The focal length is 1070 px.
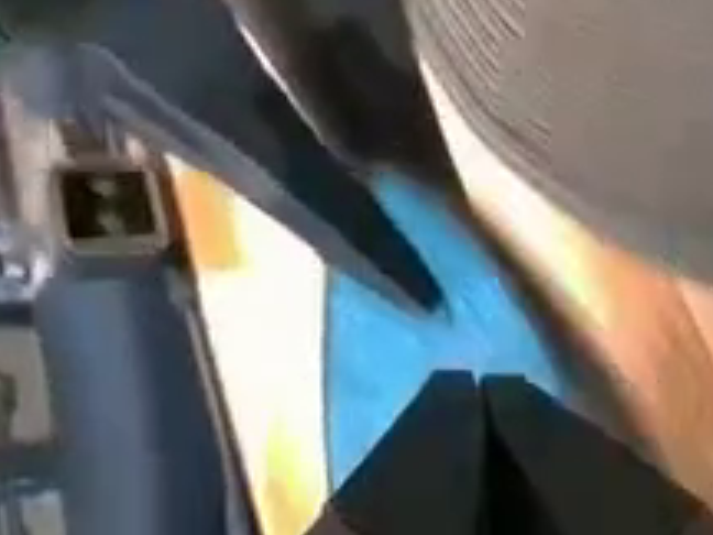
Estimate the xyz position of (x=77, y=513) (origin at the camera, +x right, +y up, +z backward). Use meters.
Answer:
(-0.392, -0.345, -1.528)

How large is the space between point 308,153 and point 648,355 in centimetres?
10.6

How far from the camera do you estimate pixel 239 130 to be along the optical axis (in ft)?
0.544

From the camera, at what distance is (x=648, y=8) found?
23.4 centimetres

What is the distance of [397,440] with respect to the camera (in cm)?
8.6

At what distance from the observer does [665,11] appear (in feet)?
0.755

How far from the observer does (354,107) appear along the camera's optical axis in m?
0.176

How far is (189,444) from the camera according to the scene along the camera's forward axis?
1286mm

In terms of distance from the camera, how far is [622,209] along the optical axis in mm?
243

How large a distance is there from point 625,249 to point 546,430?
16.2 cm

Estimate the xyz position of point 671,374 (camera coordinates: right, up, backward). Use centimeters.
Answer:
(6.9, -2.3, -23.3)

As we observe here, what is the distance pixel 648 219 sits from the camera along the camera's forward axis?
237 mm

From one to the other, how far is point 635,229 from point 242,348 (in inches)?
8.43

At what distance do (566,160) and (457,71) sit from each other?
0.167 ft

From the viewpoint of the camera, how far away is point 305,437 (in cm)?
37.9

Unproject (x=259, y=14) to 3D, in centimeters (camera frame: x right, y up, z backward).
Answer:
(-1.5, 4.0, -16.7)
